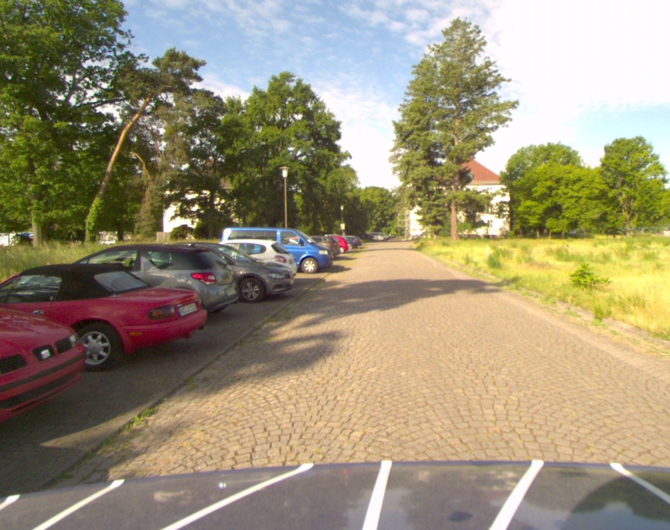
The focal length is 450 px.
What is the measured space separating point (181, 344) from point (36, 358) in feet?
6.27

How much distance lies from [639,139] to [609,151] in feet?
9.94

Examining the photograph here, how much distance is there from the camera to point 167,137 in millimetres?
42470

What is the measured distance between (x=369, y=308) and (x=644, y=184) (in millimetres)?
43952

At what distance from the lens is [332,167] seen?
2858 inches

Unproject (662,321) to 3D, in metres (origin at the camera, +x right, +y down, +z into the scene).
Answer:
(5.51, 0.96, 6.92)

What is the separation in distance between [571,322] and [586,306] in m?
0.84

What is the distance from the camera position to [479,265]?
19386mm

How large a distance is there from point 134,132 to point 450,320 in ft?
144

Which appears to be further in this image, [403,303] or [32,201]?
[32,201]

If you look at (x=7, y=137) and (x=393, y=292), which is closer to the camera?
(x=393, y=292)

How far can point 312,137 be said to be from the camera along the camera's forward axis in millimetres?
70428

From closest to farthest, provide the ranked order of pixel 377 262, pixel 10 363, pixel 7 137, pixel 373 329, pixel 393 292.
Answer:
pixel 10 363, pixel 373 329, pixel 393 292, pixel 377 262, pixel 7 137

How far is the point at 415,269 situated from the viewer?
20.5 metres

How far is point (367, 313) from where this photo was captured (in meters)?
9.60

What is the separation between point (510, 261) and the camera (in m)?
19.1

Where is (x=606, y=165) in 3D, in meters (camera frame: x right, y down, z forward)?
(29.41, -10.60, 44.26)

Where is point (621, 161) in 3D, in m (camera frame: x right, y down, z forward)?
(29.98, -10.61, 42.61)

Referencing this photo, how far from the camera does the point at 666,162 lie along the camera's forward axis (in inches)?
1699

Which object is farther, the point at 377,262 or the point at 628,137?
the point at 628,137

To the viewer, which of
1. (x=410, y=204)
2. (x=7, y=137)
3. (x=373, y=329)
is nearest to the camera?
(x=373, y=329)

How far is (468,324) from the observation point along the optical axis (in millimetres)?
8053

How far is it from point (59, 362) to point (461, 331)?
5.58 m
